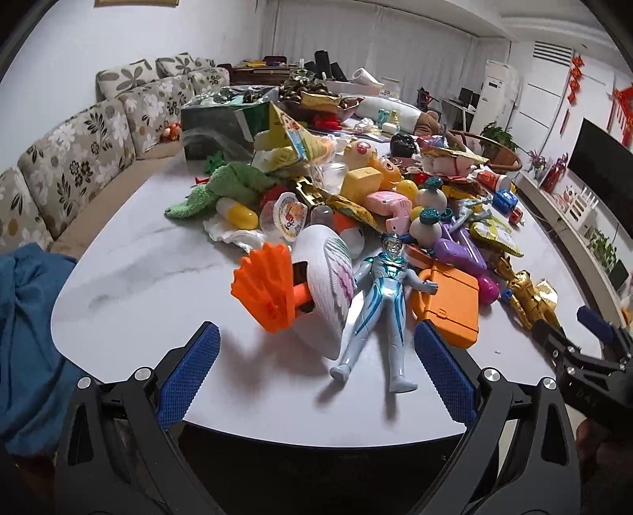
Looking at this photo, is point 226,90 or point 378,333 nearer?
point 378,333

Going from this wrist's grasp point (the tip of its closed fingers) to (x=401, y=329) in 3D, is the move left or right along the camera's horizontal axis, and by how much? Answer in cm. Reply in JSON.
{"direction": "right", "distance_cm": 6.3}

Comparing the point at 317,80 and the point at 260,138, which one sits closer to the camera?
the point at 260,138

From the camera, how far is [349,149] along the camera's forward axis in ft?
1.05

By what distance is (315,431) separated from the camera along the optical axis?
0.427 feet

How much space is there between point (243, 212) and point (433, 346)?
20.9 cm

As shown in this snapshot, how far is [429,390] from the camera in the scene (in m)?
0.15

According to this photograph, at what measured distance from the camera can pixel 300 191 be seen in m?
0.26

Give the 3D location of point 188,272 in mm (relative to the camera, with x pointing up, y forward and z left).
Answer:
(-14, 206, 121)

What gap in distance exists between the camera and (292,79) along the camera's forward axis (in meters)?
0.57

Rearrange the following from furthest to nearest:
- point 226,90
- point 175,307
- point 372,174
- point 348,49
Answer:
point 348,49, point 226,90, point 372,174, point 175,307

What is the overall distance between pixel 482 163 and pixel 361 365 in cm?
39.2

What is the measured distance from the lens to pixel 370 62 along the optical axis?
11.207 feet

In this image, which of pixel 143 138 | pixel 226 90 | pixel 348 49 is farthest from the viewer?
pixel 348 49

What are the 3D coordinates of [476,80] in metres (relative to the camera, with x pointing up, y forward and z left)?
(3.400, 2.982, -3.046)

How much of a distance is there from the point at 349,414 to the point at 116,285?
239 millimetres

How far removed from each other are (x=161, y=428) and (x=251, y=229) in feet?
0.69

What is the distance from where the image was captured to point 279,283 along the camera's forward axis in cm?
13.4

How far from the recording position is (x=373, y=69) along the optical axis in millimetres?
3522

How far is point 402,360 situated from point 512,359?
140 mm

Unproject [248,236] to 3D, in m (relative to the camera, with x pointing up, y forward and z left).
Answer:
(0.020, 0.223, 0.066)

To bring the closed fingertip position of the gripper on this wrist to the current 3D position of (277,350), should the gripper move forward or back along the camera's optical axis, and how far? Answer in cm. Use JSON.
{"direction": "forward", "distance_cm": 3.8}

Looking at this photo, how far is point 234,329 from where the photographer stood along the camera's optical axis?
6.90 inches

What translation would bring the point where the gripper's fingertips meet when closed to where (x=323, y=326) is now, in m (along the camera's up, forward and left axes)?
(-0.008, 0.019, -0.004)

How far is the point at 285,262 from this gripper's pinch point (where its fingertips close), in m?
0.04

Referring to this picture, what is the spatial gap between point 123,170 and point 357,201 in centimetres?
152.3

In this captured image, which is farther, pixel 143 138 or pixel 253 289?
pixel 143 138
